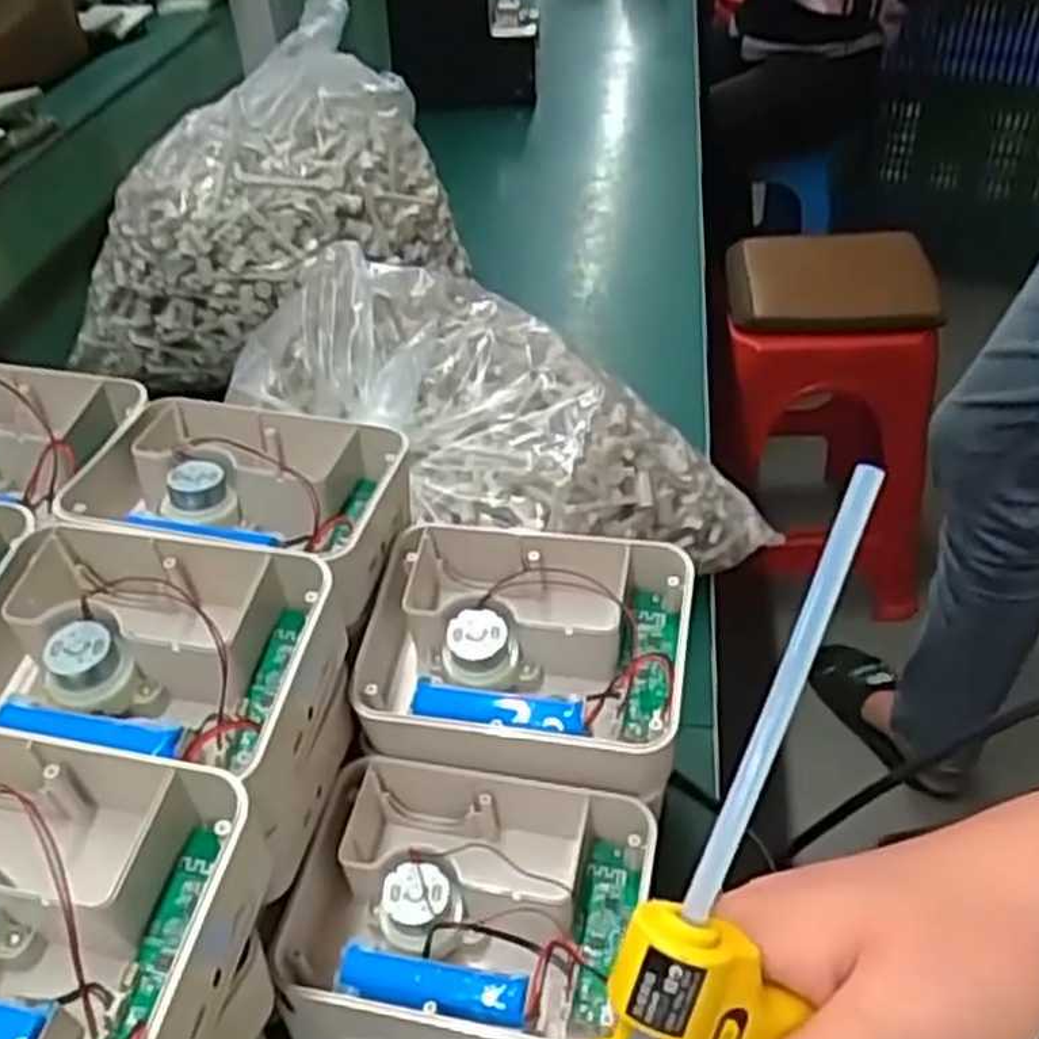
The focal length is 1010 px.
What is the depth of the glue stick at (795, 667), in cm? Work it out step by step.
Endpoints: (873, 465), (691, 923)
True span ~ 13.6 cm
Apparent span = sqrt((873 - 691)**2 + (923 - 465)**2) = 493 px
Depth = focal length * true span / apparent span = 1010 * 13.6 / 493 = 27.9 cm
